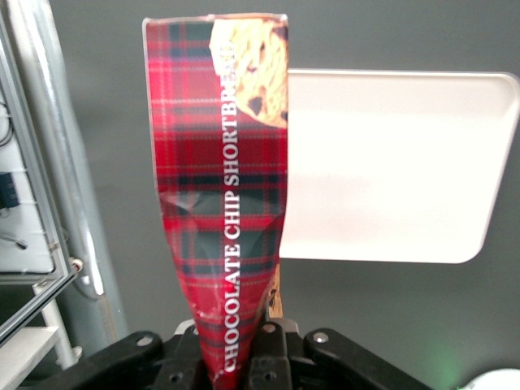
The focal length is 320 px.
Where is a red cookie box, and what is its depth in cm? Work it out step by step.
Position in the image: (223, 196)
Endpoints: (160, 204), (286, 199)
Size in the image = √((286 − 160)² + (204 − 199)²) = 126 px
True size ≈ 3.3 cm
Depth = focal length × true size / size in the image = 320 × 3.3 / 126 = 8.4 cm
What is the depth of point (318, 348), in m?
0.10
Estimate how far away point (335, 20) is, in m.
0.38
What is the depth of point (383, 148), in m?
0.43
